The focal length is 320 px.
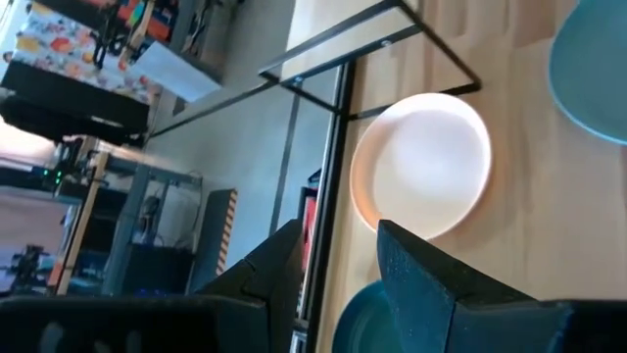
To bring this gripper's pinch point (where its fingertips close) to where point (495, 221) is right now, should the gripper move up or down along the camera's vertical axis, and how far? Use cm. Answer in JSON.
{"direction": "down", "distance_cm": 2.4}

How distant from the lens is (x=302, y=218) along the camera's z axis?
119.4 cm

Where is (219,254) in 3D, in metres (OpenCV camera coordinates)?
(-0.748, 0.587, 2.475)

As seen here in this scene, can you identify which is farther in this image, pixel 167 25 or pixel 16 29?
pixel 16 29

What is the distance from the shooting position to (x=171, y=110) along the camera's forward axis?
445.7 centimetres

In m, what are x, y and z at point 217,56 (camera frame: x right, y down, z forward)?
(-1.104, -1.387, 3.568)

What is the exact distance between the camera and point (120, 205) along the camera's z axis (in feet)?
9.076

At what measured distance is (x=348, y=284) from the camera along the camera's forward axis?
1.426 feet

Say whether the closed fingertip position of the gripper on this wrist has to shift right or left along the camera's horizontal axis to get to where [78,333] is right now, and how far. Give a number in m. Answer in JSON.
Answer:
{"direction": "left", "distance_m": 0.037}

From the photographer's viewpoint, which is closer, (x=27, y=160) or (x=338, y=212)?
(x=338, y=212)

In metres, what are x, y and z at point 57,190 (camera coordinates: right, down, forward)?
(-2.012, 0.089, 2.442)

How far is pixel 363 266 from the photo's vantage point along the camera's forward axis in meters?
0.424

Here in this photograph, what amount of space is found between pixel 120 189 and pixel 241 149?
1.152m

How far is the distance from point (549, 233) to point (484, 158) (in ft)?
0.306

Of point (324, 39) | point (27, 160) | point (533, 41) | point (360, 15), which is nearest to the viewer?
point (360, 15)

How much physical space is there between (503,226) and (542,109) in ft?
0.407

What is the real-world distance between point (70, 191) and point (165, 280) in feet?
3.341

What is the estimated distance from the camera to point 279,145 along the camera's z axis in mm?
2262

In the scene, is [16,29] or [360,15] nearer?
[360,15]

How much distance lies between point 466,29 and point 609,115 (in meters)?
0.199

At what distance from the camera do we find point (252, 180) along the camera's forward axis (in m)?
2.414

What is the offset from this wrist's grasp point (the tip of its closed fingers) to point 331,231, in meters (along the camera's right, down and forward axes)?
(0.014, 0.060, 0.371)

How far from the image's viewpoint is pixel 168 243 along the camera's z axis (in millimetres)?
2955

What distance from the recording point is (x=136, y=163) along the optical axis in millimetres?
2837

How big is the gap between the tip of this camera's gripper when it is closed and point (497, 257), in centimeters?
27.1

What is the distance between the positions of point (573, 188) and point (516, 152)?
6.0 cm

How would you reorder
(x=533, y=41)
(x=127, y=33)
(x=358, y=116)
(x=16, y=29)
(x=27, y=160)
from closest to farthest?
(x=533, y=41)
(x=358, y=116)
(x=127, y=33)
(x=27, y=160)
(x=16, y=29)
